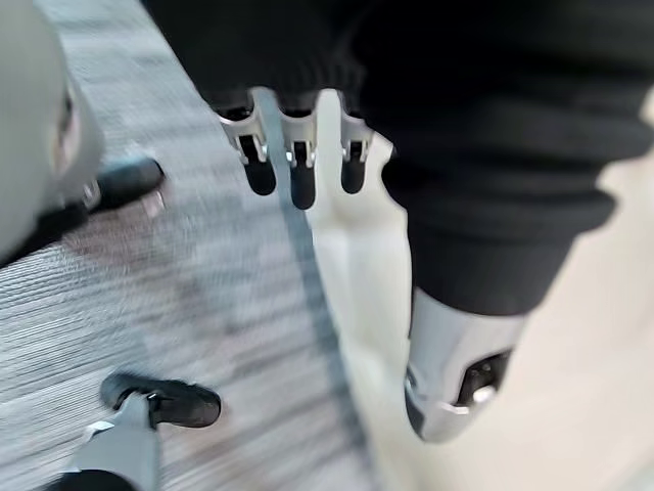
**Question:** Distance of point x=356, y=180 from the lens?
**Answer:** 17 centimetres

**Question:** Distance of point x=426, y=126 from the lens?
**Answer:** 6 centimetres

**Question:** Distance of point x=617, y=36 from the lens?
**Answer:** 4 centimetres

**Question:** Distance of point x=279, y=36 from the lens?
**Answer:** 6 centimetres

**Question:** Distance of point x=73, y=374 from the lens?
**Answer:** 51 centimetres

